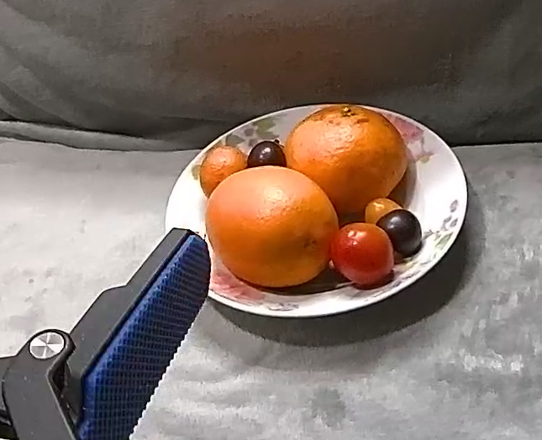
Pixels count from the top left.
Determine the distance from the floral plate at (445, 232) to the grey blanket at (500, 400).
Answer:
0.094 metres
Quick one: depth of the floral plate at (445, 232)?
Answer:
0.261 metres
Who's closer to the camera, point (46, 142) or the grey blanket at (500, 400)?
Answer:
the grey blanket at (500, 400)
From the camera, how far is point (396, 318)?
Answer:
0.262 metres
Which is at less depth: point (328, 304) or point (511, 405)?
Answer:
point (511, 405)
